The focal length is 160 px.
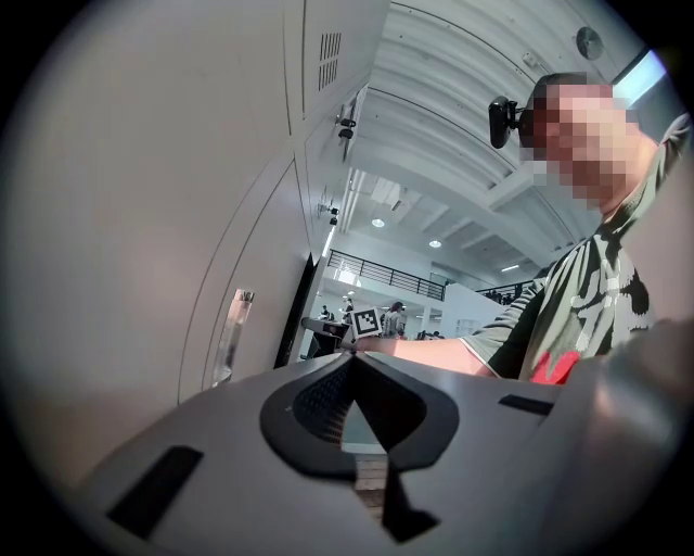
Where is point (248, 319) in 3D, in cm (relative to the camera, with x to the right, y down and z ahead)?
(-11.7, 5.3, 17.5)

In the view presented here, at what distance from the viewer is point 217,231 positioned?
90mm

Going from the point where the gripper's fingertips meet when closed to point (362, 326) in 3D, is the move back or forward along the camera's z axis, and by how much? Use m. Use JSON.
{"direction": "forward", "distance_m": 0.258}

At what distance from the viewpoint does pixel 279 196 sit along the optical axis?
0.522 feet

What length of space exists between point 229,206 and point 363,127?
1839 mm

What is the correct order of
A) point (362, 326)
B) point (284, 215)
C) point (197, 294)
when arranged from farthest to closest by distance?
1. point (362, 326)
2. point (284, 215)
3. point (197, 294)

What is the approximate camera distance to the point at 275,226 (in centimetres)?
18.0

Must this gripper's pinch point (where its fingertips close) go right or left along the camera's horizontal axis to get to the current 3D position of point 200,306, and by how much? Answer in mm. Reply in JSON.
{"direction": "left", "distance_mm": 109}

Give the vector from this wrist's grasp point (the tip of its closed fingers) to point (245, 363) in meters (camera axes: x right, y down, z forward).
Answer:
(-0.147, 0.067, 0.079)

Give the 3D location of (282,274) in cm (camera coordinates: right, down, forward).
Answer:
(-10.6, -0.3, 26.1)

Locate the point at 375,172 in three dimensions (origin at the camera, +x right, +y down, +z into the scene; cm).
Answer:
(29.2, -104.9, 149.0)

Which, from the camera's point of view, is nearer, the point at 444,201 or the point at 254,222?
the point at 254,222

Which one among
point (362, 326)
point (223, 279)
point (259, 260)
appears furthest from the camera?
point (362, 326)

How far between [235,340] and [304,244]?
24.2cm

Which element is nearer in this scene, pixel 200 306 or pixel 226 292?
pixel 200 306

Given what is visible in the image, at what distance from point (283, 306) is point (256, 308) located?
0.140m

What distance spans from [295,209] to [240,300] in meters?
0.147

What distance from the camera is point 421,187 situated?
4.894ft

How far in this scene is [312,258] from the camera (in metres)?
0.513

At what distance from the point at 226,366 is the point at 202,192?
166mm

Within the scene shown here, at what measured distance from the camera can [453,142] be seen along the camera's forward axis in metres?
1.116

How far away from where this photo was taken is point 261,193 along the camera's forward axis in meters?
0.126

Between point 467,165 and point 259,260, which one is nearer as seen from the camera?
point 259,260

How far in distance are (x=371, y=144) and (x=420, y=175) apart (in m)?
0.566

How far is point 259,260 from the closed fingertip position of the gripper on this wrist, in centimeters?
13.7

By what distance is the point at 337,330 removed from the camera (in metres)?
0.378

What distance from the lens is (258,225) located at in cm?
14.1
